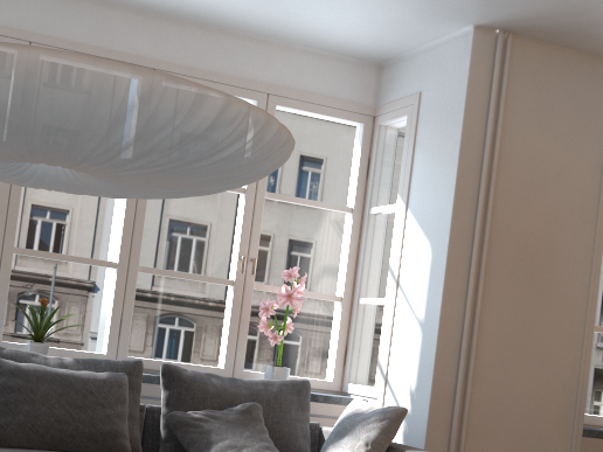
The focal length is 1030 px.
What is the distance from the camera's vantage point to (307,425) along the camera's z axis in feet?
17.3

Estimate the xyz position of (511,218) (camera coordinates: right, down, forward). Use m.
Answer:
(1.08, -0.03, 5.50)

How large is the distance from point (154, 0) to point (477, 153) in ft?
6.16

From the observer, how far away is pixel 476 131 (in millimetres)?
5439

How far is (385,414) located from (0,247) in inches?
85.4

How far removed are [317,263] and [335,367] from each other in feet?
163

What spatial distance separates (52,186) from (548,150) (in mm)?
3115

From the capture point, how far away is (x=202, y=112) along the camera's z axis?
264 cm

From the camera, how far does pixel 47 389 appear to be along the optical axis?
4566mm

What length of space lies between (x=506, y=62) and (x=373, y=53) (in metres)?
0.89

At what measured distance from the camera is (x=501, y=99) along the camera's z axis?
548cm

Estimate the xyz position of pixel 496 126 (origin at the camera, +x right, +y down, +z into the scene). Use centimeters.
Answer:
(99, -50, 549)

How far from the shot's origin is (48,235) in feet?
190

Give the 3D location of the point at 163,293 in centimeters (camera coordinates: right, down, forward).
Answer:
(-748, 365, 5535)

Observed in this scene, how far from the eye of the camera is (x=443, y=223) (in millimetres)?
5409

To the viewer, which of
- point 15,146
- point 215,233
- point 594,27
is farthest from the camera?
point 215,233

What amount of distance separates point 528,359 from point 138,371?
2043 millimetres

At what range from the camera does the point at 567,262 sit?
563 centimetres

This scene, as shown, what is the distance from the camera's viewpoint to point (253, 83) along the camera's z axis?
19.6 feet

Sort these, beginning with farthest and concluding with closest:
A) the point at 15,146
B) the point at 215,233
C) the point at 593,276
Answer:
the point at 215,233, the point at 593,276, the point at 15,146

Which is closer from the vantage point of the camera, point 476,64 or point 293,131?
point 476,64

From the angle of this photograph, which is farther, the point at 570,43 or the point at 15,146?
the point at 570,43

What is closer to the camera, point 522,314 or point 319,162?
point 522,314
